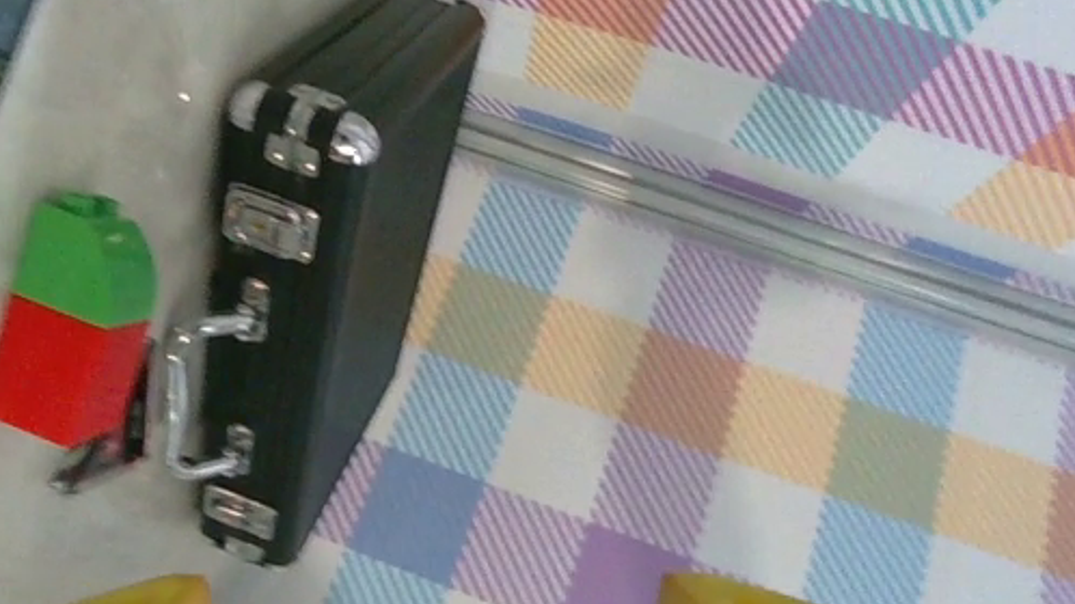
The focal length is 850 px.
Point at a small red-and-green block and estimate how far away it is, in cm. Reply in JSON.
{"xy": [74, 335], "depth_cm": 24.8}
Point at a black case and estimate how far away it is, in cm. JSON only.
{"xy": [337, 141], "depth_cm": 33.6}
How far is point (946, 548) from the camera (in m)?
0.68
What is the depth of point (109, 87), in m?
0.27
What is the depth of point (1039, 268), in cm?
69.0
